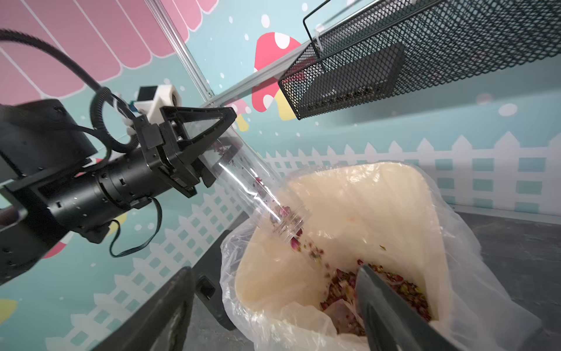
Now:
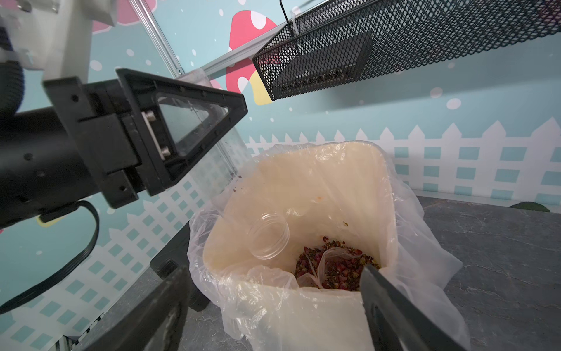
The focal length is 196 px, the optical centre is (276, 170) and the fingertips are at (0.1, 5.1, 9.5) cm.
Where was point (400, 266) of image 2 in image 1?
[458, 322]
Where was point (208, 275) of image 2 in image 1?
[241, 309]
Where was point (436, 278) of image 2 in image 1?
[506, 339]
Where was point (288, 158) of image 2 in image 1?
[317, 179]
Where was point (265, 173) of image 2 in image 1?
[293, 195]
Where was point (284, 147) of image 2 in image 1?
[312, 168]
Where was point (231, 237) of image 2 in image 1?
[261, 265]
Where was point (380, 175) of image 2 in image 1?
[424, 203]
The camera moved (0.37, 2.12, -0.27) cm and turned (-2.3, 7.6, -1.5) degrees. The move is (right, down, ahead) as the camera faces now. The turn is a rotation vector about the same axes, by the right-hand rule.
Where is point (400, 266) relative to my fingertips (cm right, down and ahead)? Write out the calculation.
Same point in image 1: (458, 322)
Lens distortion: small
With the camera's turn undone = (458, 322) rotated by (2.3, -7.6, 1.5) degrees = (407, 299)
Parallax in y = 299 − 266 = 33 px
Pixels from centre = 299 − 170 = 129 px
Depth = (focal length × move down − pixels from centre × move ahead) ÷ parallax = (196 × 2.12 − 129 × (-0.27)) ÷ 33 = (415.52 − (-34.83)) ÷ 33 = 450.35 ÷ 33 = 13.6 cm
Right of the camera ≈ 8.6 cm
Down from the camera ≈ 6.2 cm
Offset = (right, down, depth) − fingertips = (8.6, 6.2, 13.6) − (0.1, 5.1, 9.5) = (8.5, 1.1, 4.1) cm
Between the fingers? no
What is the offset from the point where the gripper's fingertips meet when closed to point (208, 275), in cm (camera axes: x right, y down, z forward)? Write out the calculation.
Same point in image 1: (241, 309)
Lens distortion: small, but non-square pixels can throw off triangulation
Estimated depth ≈ 19.5 cm
Right of the camera ≈ -6.7 cm
Down from the camera ≈ 9.8 cm
Offset = (right, down, depth) − fingertips = (-6.7, 9.8, 19.5) − (0.1, 5.1, 9.5) = (-6.8, 4.7, 10.0) cm
Between the fingers? no
